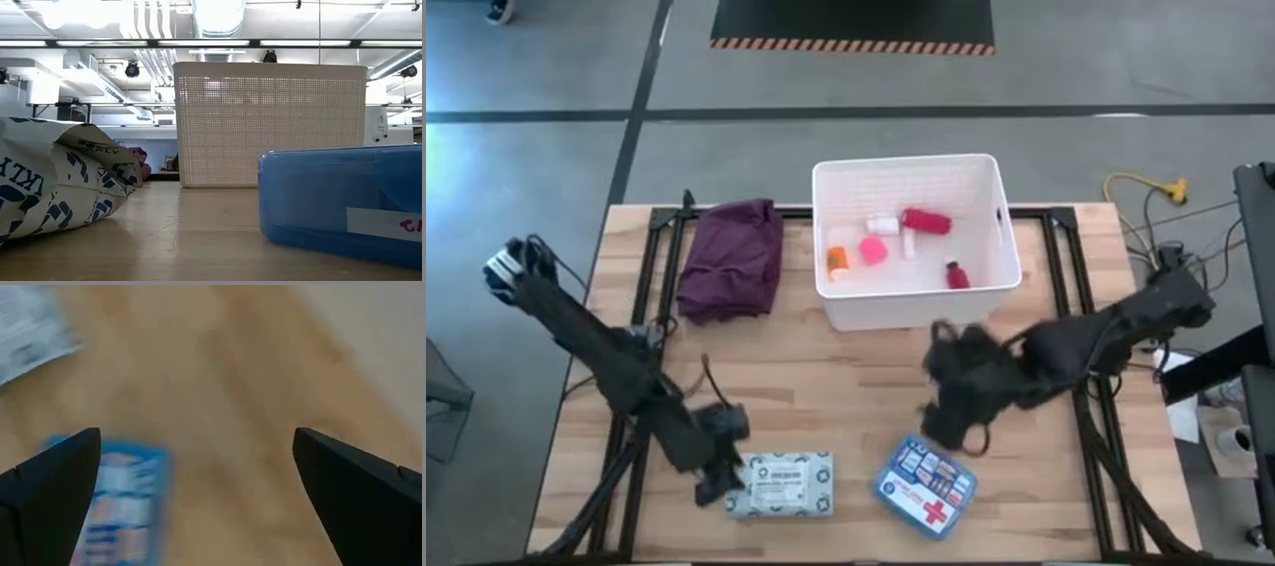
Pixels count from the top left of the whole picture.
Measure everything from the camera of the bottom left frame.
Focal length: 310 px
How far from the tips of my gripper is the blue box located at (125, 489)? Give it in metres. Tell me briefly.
Looks like 0.229 m.

